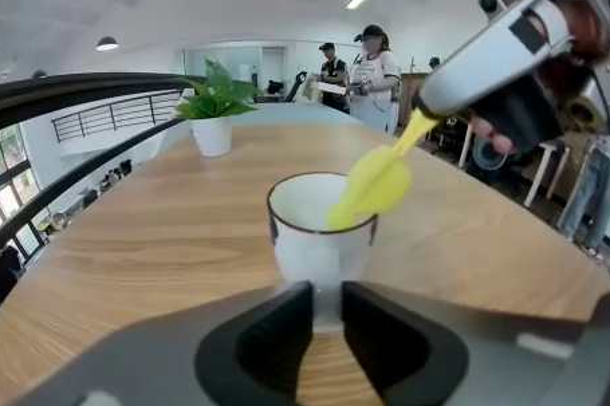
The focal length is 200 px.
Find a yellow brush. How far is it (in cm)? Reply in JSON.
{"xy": [378, 181], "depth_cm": 11.2}
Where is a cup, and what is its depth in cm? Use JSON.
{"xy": [319, 255], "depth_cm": 11.8}
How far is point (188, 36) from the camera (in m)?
4.05
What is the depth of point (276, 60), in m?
5.20
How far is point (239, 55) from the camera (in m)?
4.95
